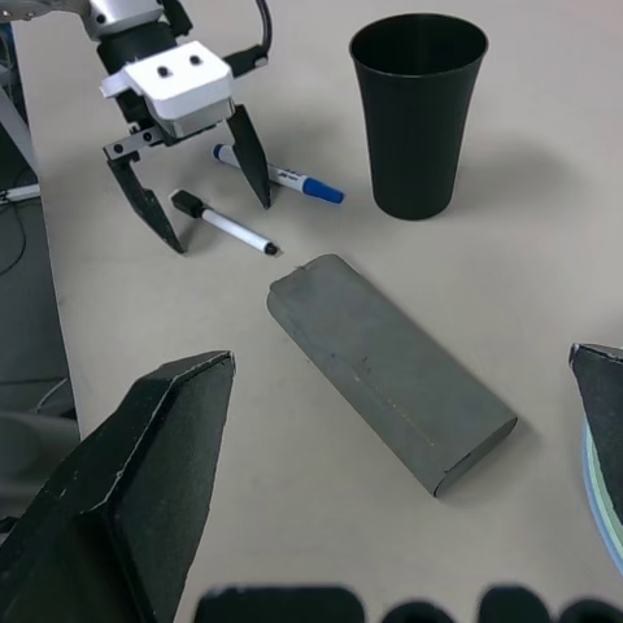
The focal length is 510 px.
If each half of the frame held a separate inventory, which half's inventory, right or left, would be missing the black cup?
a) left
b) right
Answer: a
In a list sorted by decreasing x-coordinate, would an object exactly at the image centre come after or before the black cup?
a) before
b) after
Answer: b
